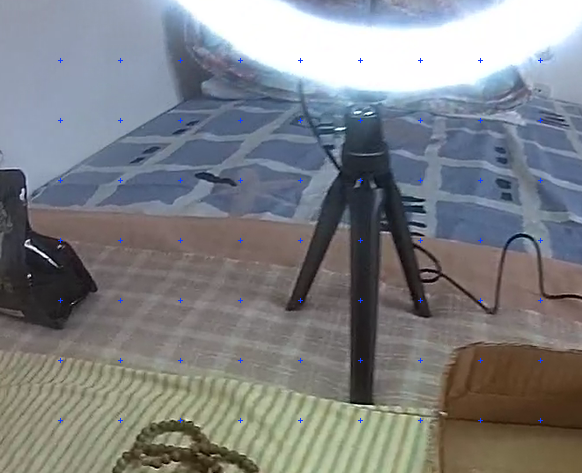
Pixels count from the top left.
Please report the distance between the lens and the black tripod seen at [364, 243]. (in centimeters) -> 35.5 centimetres.
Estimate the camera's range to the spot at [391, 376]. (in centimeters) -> Close to 38.8 centimetres.
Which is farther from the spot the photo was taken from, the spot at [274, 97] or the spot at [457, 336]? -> It's the spot at [274, 97].
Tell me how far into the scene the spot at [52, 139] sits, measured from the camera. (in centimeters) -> It's about 86.7 centimetres away.
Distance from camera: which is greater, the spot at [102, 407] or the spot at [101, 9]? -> The spot at [101, 9] is the more distant one.
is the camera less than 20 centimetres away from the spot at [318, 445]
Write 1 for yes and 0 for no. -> 0
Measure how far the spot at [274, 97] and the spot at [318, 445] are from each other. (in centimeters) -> Approximately 96.2 centimetres.
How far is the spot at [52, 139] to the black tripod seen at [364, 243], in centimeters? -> Around 70.7 centimetres.
